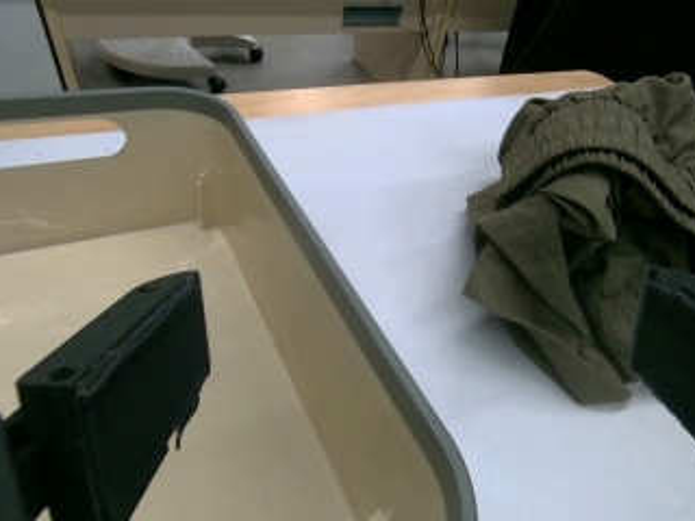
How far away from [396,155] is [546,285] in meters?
0.21

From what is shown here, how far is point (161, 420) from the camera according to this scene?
0.08 meters

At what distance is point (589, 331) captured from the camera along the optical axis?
0.26 metres

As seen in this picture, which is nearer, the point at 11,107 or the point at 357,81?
the point at 11,107

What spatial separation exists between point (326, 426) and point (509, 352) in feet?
0.40

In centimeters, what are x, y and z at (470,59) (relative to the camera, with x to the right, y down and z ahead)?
(61.4, -100.4, 232.1)

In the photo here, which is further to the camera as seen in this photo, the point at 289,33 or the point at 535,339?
the point at 289,33

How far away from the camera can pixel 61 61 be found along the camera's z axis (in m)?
1.24

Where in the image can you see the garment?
[613, 218]

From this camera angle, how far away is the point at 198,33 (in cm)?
137.1

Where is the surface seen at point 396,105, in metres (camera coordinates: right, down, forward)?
(0.057, -0.178, 0.538)

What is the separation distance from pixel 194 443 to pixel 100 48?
1.95 metres

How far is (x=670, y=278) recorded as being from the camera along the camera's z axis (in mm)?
81

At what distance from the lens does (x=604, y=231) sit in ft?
0.69

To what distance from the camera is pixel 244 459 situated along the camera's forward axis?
0.683ft

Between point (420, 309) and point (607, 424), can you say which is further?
point (420, 309)

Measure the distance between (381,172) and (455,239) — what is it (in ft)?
0.31

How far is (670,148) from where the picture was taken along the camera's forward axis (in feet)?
0.88
